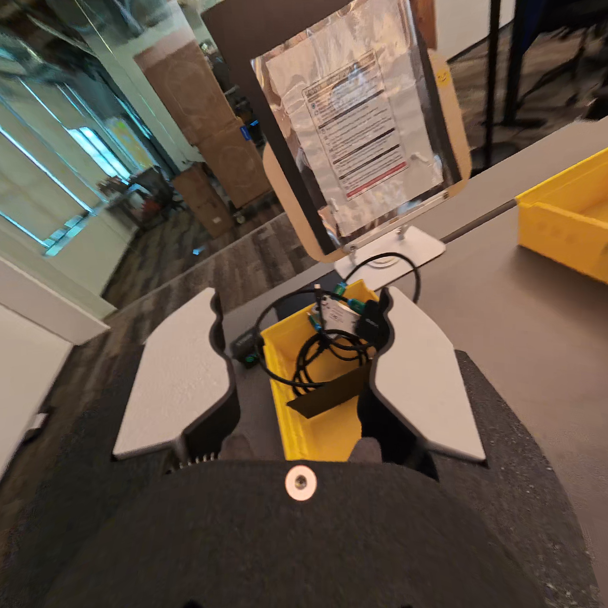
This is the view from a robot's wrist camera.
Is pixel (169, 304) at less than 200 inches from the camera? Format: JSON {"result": true}
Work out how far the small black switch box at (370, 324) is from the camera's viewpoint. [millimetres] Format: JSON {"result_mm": 384}
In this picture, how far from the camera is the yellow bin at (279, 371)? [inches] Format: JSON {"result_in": 17.0}
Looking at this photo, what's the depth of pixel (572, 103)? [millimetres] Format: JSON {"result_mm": 1947}
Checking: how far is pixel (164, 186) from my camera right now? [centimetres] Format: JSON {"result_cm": 486.7}
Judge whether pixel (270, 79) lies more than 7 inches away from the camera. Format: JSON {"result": true}
